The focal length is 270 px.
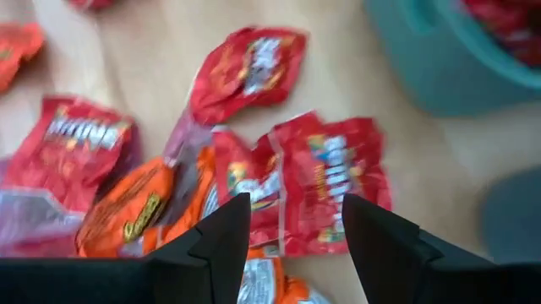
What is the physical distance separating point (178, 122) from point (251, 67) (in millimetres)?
61

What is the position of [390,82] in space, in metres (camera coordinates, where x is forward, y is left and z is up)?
(0.180, -0.079, 0.047)

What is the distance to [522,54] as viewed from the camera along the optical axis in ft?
0.507

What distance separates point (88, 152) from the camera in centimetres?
16.8

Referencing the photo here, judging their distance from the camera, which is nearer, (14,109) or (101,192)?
(101,192)

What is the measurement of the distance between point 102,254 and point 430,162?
0.660 ft

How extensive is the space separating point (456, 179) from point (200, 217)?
0.505 feet

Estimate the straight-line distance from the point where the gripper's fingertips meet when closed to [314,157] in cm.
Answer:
5.2

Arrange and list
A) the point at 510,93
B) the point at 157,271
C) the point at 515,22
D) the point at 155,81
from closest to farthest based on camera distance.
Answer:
the point at 157,271 → the point at 510,93 → the point at 515,22 → the point at 155,81

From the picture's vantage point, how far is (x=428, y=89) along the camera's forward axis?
149 mm

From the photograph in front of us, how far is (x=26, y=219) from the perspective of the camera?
0.172 meters

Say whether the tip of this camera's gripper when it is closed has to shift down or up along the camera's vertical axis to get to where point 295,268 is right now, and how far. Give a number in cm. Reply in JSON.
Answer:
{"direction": "down", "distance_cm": 5.0}

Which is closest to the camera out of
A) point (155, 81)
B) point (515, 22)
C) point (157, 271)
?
point (157, 271)

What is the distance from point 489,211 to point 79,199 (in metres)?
0.242

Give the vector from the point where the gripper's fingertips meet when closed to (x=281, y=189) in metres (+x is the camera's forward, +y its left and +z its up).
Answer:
(0.045, 0.005, -0.002)

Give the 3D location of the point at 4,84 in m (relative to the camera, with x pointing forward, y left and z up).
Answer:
(0.193, 0.190, 0.049)

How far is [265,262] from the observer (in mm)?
149

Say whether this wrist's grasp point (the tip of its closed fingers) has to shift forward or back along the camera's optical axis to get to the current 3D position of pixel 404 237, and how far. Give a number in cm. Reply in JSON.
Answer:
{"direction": "back", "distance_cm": 4.1}

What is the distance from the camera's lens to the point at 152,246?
14.6cm

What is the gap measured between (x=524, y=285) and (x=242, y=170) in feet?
0.419

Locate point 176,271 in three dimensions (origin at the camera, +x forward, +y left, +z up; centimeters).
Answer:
(4.1, 1.4, -1.8)

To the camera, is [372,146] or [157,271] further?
[372,146]

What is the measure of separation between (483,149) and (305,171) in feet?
0.372

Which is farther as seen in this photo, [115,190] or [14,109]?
[14,109]

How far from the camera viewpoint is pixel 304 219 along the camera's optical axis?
0.152 m

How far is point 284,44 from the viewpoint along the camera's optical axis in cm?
17.8

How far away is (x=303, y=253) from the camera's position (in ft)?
0.503
